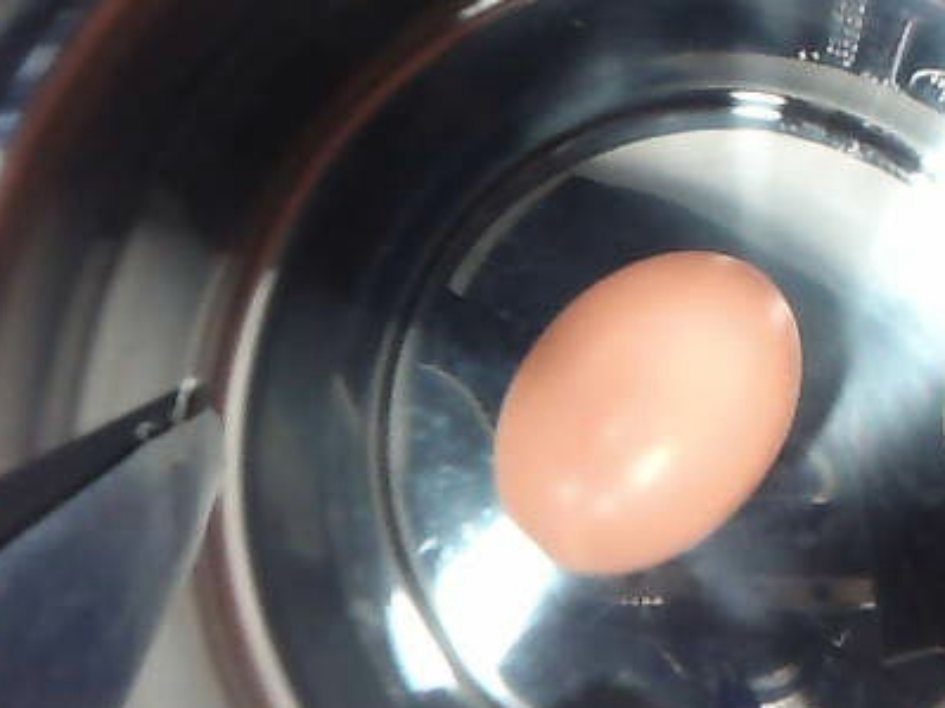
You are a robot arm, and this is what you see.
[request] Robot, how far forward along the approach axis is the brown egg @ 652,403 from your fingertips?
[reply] 0.022 m from the fingertips.
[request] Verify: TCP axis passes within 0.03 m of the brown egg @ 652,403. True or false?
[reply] true
